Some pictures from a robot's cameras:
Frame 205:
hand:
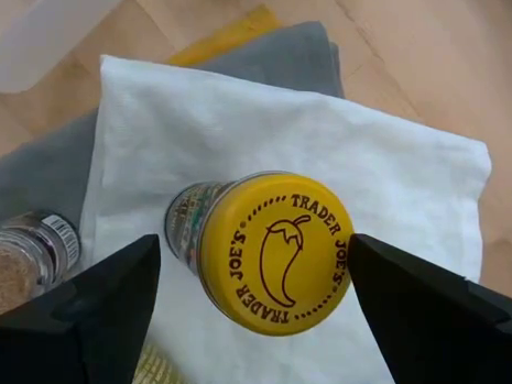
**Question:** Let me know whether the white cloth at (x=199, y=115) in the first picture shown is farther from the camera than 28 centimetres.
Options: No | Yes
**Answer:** No

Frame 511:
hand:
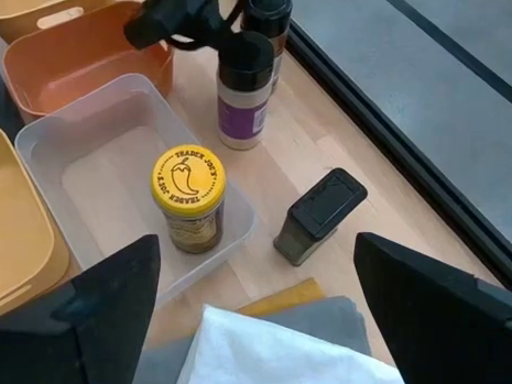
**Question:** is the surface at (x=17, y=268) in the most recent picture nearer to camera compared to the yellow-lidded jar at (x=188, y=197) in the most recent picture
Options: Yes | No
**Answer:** No

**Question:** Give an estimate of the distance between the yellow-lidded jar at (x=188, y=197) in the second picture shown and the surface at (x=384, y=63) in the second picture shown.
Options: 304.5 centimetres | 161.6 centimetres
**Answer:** 161.6 centimetres

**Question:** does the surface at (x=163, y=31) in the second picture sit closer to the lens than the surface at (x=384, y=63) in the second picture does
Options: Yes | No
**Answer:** Yes

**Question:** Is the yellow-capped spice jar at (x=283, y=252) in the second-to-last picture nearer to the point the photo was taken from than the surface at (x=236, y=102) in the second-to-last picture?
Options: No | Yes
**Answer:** Yes

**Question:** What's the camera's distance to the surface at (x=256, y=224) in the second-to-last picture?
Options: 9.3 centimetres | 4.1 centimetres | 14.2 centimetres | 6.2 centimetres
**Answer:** 9.3 centimetres

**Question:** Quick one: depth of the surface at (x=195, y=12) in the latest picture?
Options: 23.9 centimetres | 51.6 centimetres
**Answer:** 23.9 centimetres

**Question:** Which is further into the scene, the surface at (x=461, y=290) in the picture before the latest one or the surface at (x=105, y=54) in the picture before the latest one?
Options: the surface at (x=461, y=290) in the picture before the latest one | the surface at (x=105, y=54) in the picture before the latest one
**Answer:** the surface at (x=105, y=54) in the picture before the latest one

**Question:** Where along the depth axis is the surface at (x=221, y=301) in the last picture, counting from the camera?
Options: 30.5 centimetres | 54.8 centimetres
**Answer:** 30.5 centimetres

